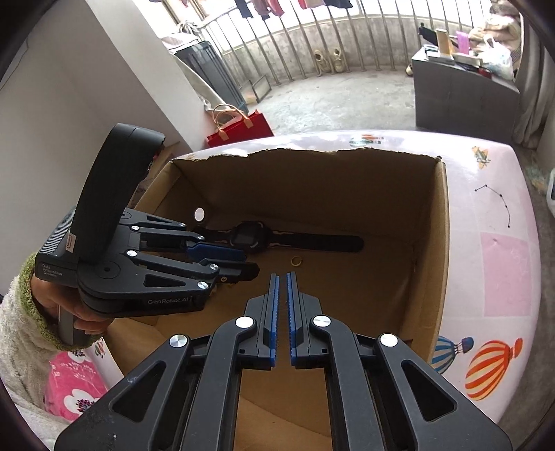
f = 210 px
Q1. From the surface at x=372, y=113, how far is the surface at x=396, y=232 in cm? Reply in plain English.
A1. A straight line from the surface at x=372, y=113 to the surface at x=396, y=232 would be 123.4cm long.

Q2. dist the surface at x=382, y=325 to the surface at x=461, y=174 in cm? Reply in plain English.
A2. From the surface at x=382, y=325 to the surface at x=461, y=174 it is 23.2cm.

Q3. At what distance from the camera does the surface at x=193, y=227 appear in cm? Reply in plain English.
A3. In camera coordinates, the surface at x=193, y=227 has a depth of 30.0cm.

